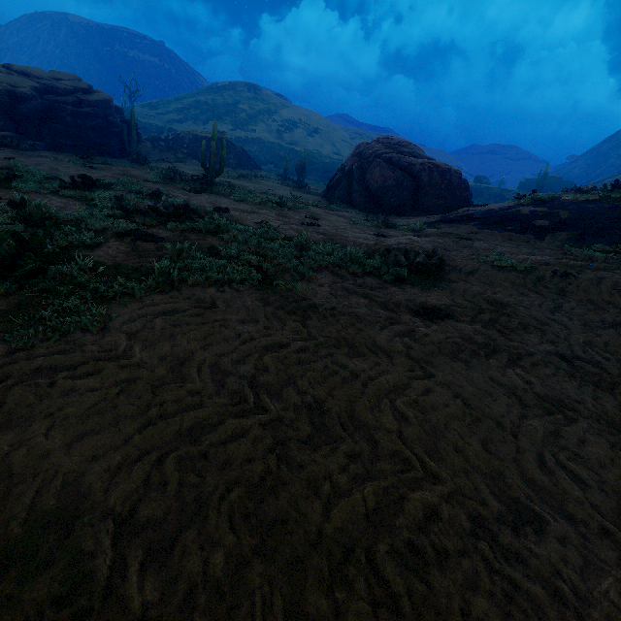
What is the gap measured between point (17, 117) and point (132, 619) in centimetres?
2750

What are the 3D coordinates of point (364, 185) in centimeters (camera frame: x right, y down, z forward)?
(339, -785, 1955)

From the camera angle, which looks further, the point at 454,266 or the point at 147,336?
the point at 454,266

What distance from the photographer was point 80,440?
6.80 feet

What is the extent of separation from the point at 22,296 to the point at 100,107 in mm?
26828

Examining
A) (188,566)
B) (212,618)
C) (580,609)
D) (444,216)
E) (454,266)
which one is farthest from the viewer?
(444,216)

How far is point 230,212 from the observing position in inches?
421

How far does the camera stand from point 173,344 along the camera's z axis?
3223 mm

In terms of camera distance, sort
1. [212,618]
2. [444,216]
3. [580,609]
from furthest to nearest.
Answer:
[444,216]
[580,609]
[212,618]

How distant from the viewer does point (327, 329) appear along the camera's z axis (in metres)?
4.14

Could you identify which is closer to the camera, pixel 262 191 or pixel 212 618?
pixel 212 618

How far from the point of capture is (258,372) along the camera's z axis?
3.05m

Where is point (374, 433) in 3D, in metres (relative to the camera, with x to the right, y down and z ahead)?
(0.53, 1.02, 2.58)

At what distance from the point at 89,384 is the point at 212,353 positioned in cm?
105

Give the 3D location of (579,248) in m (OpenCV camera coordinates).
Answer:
(8.47, -1.94, 9.77)

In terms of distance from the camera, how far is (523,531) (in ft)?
6.59

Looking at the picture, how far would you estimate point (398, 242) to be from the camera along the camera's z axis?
32.4 ft

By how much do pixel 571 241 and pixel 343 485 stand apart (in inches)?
483

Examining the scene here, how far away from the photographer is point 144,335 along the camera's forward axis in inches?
129

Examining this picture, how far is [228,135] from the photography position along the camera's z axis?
194 ft

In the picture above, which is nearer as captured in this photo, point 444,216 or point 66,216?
point 66,216

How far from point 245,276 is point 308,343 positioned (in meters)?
2.09

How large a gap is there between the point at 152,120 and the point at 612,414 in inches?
2896
